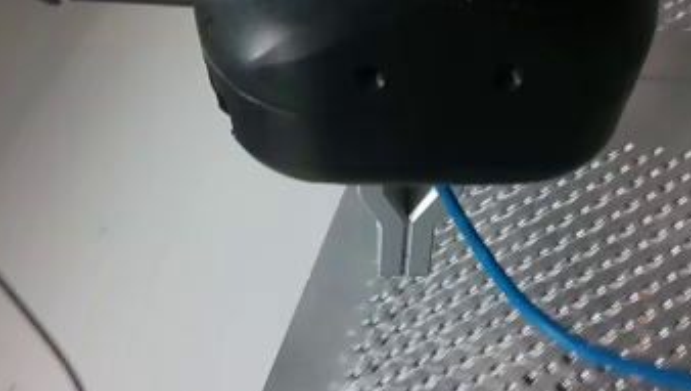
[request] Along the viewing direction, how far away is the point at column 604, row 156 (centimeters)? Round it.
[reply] Around 46 centimetres
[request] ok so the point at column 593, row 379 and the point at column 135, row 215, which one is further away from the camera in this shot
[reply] The point at column 135, row 215
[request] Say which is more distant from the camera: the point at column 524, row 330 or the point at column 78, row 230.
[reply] The point at column 78, row 230
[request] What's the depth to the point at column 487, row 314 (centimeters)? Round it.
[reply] Around 42 centimetres
